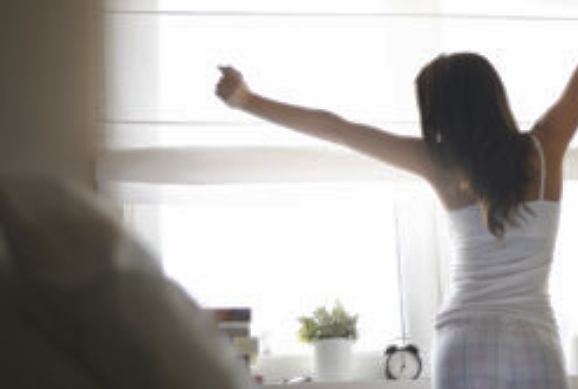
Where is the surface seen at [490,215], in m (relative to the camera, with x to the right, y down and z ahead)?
(0.39, 0.04, 2.02)

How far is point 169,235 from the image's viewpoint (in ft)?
9.54

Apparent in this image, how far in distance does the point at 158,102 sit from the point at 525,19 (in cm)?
104

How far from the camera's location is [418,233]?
2940mm

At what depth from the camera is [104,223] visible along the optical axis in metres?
0.80

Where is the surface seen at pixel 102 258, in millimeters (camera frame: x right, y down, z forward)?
(-137, 47, 777)

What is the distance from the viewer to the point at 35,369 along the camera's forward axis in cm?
83

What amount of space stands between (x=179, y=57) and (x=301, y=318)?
77 centimetres

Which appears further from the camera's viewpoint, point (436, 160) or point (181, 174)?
point (181, 174)

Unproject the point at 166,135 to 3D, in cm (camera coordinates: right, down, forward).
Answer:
(-32, -15, 273)

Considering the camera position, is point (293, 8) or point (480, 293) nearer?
point (480, 293)

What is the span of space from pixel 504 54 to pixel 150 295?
2.26 metres

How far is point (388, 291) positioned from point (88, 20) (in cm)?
111

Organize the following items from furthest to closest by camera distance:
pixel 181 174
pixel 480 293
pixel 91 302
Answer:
pixel 181 174 > pixel 480 293 > pixel 91 302

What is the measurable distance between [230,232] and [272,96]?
0.41m

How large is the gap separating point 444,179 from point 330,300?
88cm

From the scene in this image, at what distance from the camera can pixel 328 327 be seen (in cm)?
279

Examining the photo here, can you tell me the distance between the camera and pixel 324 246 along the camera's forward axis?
9.71ft

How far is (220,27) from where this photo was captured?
9.29ft

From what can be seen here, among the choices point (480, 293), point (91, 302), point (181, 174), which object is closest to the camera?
point (91, 302)

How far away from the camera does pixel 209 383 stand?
753 millimetres

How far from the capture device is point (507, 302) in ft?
6.57

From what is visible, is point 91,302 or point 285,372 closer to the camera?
point 91,302
